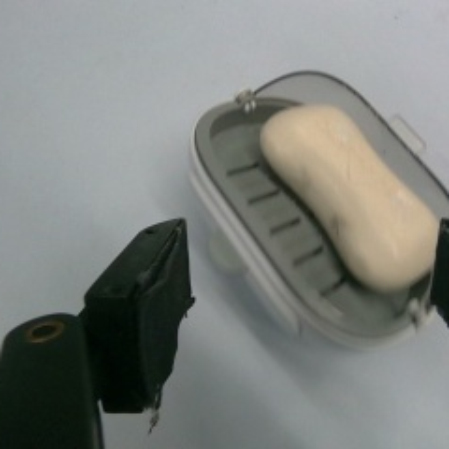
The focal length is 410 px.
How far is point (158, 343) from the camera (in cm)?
7.6
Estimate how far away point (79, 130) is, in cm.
23.8
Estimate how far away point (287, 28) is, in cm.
26.5
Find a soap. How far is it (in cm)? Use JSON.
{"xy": [378, 223], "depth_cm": 17.3}
